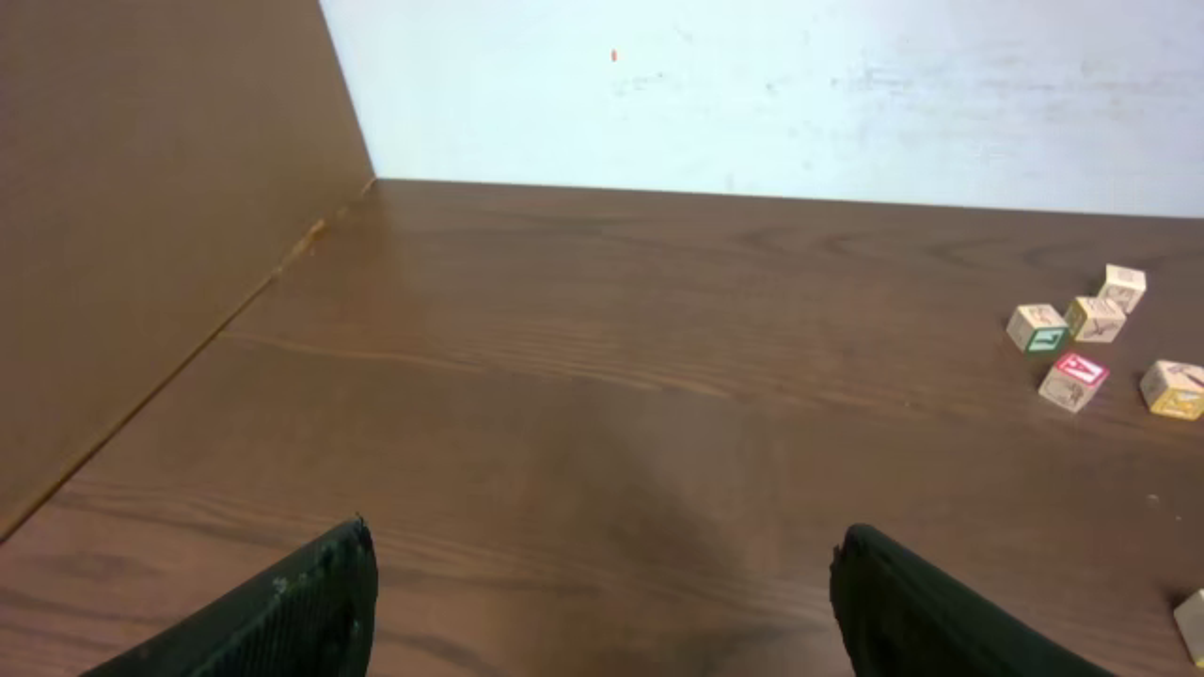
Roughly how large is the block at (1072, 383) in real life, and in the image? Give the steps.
Actual span ~ 4.1 cm
Endpoints: (1059, 406), (1087, 359)
Span in the image = sqrt((1087 - 1059)**2 + (406 - 359)**2) = 55 px
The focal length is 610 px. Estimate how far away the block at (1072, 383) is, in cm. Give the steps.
Depth = focal length * actual span / span in the image = 610 * 4.1 / 55 = 45.5 cm
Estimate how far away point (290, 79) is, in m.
0.67
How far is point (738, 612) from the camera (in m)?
0.37
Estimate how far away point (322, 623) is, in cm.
7.8
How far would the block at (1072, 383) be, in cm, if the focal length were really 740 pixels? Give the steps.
Depth = focal length * actual span / span in the image = 740 * 4.1 / 55 = 55.2 cm
